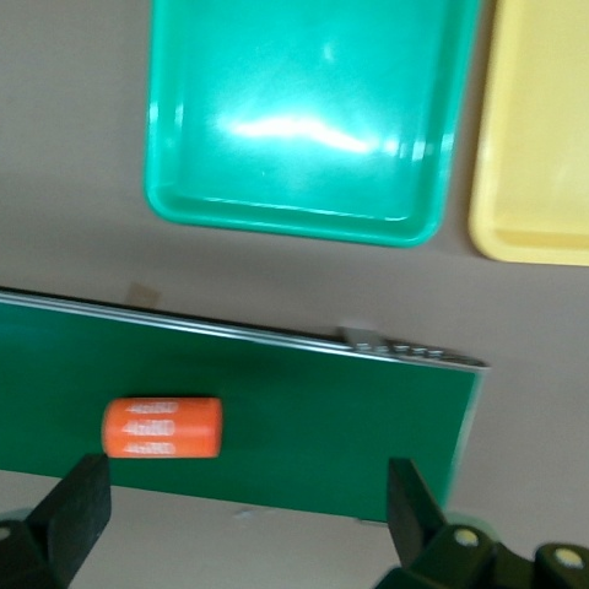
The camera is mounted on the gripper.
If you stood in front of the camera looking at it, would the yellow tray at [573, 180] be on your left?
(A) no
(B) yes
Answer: B
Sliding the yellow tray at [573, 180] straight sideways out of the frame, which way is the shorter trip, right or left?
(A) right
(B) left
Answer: A
